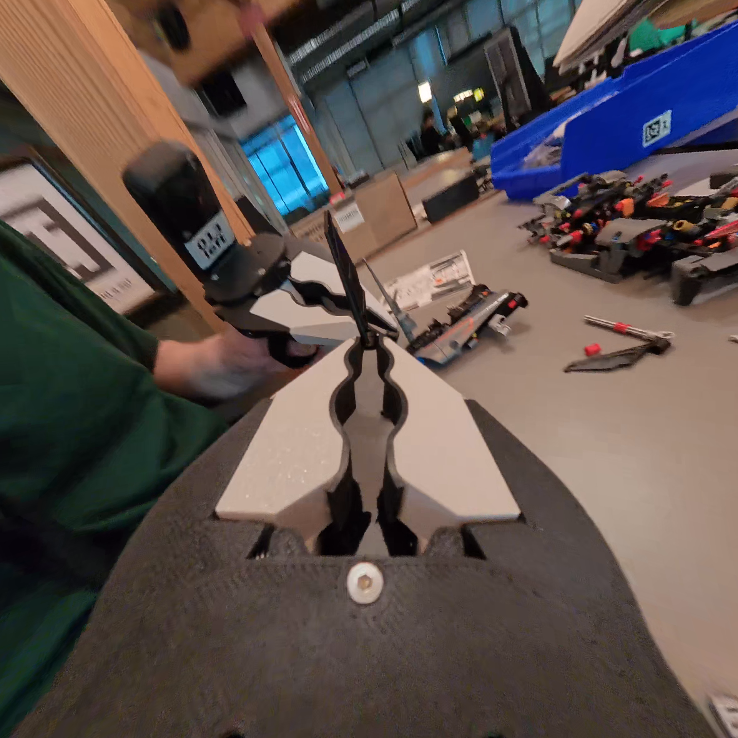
Please identify which of point (287, 252) and point (685, 622) is nearest the camera.
[a] point (287, 252)
[b] point (685, 622)
[b] point (685, 622)
What's the distance to point (260, 281) from the camera position?
[a] 0.23 metres
[b] 0.38 metres
[a] 0.23 metres
Of point (686, 419) and point (456, 429), which is a longer way from the camera?
[a] point (686, 419)
[b] point (456, 429)
[a] point (686, 419)
Which is the more faraway one, point (632, 252) or point (99, 502)?
[a] point (99, 502)
[b] point (632, 252)
[b] point (632, 252)
Estimate the true distance between point (632, 252) and point (287, 252).
[a] 0.29 metres
[b] 0.41 metres
[a] 0.29 metres
What's the length of the vector from point (685, 622) to point (686, 419)?
[a] 0.10 metres
[b] 0.55 metres
[c] 0.18 metres
[d] 0.31 metres
[a] 0.10 metres
